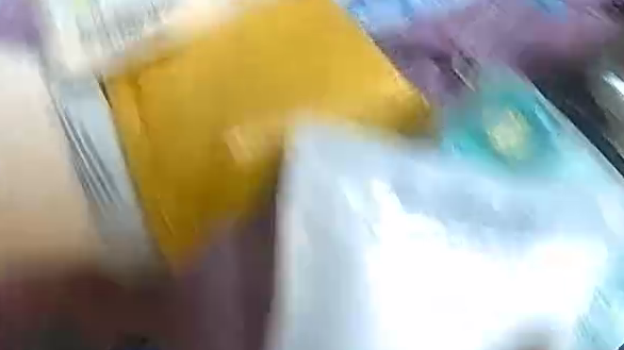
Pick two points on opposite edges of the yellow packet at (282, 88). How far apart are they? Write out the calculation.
Real span: about 7.3 cm
Edge pixels: (129, 174), (370, 40)
Span in the image = sqrt((370 - 129)^2 + (174 - 40)^2) = 276 px
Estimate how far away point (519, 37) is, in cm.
23.4
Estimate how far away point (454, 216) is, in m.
0.14
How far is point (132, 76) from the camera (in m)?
0.17
